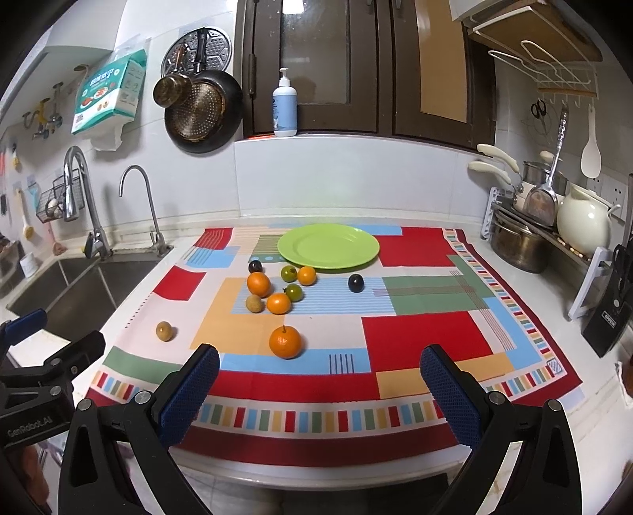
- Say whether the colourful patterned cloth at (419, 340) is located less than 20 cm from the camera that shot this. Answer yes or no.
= No.
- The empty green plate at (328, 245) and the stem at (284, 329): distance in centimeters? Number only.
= 30.0
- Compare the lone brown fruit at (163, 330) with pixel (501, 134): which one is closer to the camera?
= lone brown fruit at (163, 330)
